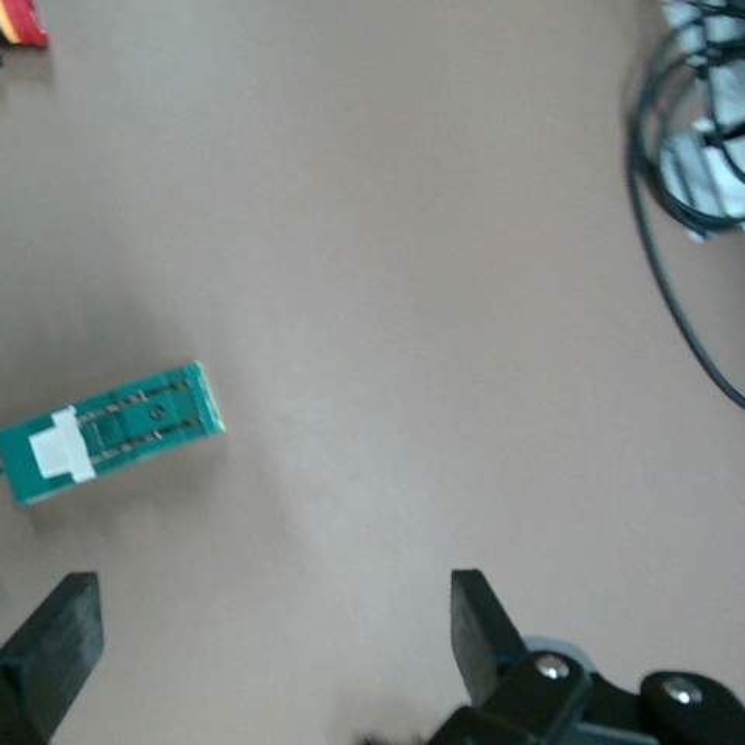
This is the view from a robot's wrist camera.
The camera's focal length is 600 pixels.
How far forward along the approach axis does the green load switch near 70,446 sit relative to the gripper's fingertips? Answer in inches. 6.6 inches forward.
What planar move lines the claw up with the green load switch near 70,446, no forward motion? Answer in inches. You'd go 4.8 inches to the left and 0.1 inches up.
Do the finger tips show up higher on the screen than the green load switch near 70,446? No.
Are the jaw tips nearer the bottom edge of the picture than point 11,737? No.
